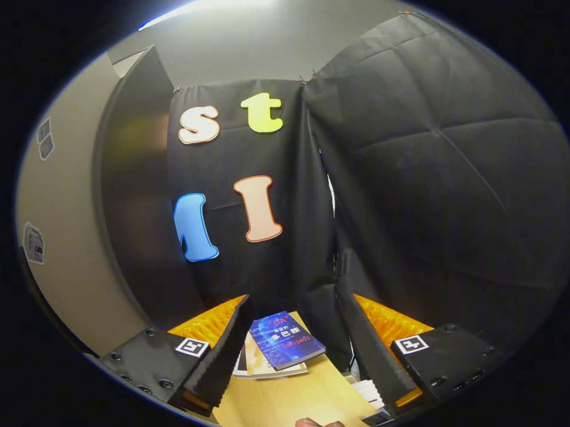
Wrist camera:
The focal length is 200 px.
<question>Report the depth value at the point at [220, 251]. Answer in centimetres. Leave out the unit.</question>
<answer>78.4</answer>
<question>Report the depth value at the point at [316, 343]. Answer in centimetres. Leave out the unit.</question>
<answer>43.4</answer>
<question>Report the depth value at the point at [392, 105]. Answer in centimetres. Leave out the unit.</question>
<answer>39.2</answer>
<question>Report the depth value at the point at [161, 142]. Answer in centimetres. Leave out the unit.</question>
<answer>42.9</answer>
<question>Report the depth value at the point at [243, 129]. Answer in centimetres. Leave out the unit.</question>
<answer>81.1</answer>
